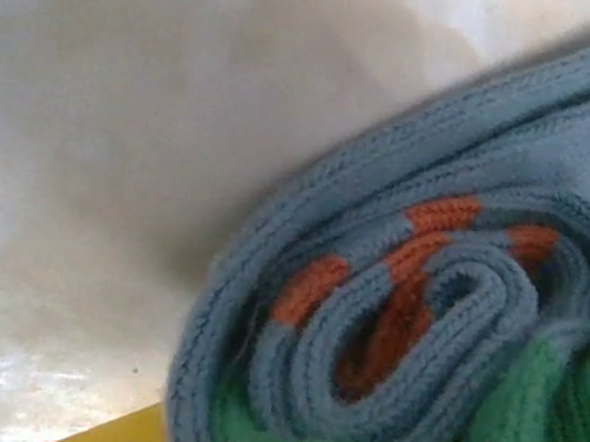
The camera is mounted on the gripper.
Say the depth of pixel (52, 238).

0.07 m

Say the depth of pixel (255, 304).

0.08 m

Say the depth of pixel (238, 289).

0.08 m

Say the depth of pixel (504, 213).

0.08 m

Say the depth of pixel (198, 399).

0.07 m

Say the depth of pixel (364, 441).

0.07 m

